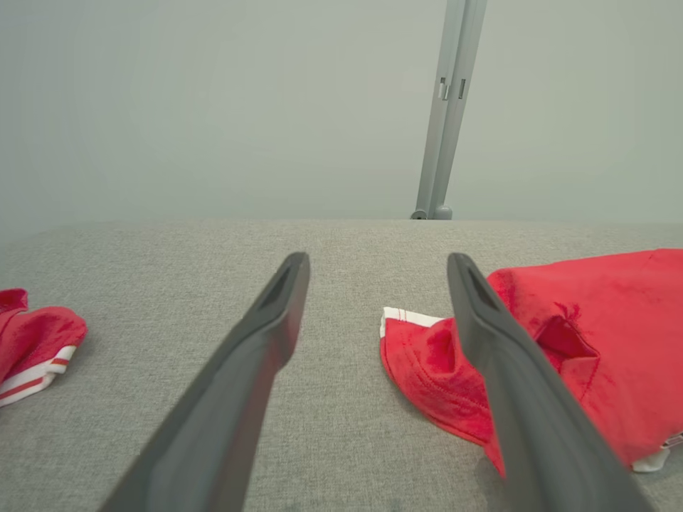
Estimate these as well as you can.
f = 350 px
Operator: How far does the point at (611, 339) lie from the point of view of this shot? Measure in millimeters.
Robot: Around 173 mm.
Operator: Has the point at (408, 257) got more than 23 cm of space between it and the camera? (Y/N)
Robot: Y.
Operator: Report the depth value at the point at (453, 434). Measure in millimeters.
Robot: Around 193 mm.
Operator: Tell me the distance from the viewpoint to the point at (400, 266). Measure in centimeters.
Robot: Around 32.6 cm.
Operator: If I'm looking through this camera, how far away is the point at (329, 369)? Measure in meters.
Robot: Around 0.228 m.
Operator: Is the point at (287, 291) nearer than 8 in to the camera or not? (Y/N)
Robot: Y.
